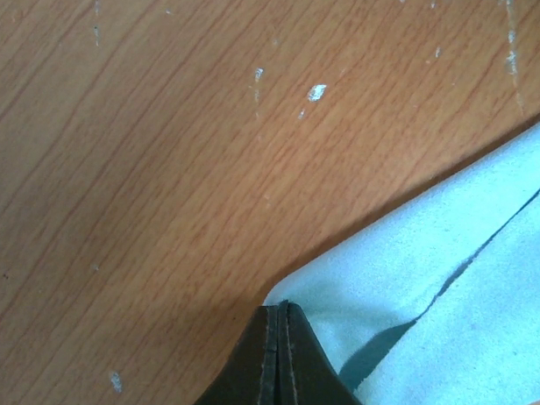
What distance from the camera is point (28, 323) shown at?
10.3 cm

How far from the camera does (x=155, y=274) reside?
0.333 feet

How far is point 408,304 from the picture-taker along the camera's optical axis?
0.092 meters

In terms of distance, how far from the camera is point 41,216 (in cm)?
10.5

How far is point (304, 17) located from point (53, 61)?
8.0 cm

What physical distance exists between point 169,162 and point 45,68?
5.1 cm

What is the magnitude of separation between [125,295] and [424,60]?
112 millimetres

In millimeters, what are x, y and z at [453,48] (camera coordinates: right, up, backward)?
(54, 45, -99)

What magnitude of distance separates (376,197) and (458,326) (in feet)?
0.134

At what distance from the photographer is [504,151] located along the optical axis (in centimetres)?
9.4

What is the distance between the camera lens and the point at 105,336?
101mm

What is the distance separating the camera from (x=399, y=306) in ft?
0.302

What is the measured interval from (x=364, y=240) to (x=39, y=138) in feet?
0.337

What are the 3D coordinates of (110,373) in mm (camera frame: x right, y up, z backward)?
(-47, -50, -101)

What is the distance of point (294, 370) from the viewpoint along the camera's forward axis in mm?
60

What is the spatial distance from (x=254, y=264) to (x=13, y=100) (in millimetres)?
91

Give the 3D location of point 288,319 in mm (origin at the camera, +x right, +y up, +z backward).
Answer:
(5, -29, -84)

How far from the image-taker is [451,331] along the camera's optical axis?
92 millimetres
